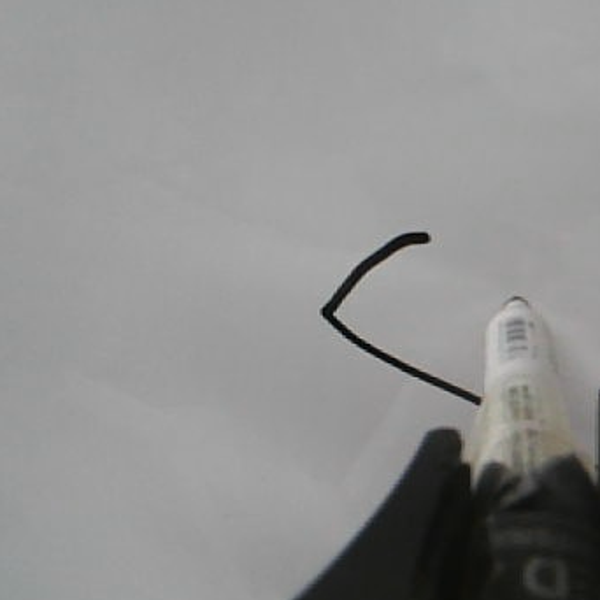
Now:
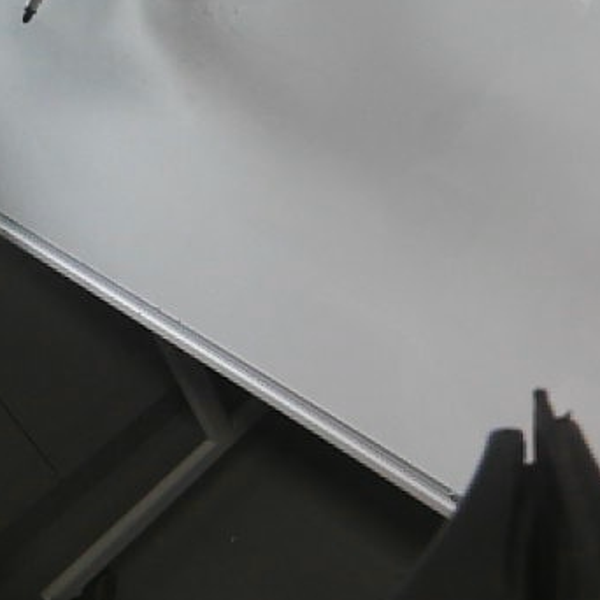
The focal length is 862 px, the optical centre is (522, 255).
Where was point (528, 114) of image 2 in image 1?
[98, 382]
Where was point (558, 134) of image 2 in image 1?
[141, 410]
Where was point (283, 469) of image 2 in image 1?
hidden
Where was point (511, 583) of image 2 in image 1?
on the gripper
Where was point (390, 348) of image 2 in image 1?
out of view
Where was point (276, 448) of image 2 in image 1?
hidden
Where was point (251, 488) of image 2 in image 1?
hidden
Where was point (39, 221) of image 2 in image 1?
out of view
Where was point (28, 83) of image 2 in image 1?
out of view
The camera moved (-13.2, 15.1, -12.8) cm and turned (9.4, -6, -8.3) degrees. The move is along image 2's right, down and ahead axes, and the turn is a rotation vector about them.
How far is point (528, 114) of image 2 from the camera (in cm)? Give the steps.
In image 1: (98, 382)
Lens distortion: small
Corrected for the turn = (98, 382) rotated by (-9.4, 6, 8.3) degrees = (170, 465)
Parallax in x = 170 - 528 = -358 px
Pixels from centre = 170 - 522 = -352 px
Depth = (focal length · move right - pixels from centre · move ahead) / parallax = (862 · (-13.2) - (-352) · (-12.8)) / (-358) = (-11378.4 - 4505.6) / (-358) = -15884 / (-358) = 44.4 cm
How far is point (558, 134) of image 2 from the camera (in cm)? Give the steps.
In image 1: (141, 410)
Lens distortion: small
Corrected for the turn = (141, 410) rotated by (-9.4, 6, 8.3) degrees = (204, 500)
Parallax in y = 500 - 134 = 366 px
Pixels from centre = 500 - 255 = 245 px
Depth = (focal length · move down - pixels from centre · move ahead) / parallax = (862 · 15.1 - 245 · (-12.8)) / 366 = (13016.2 - (-3136)) / 366 = 16152.2 / 366 = 44.1 cm
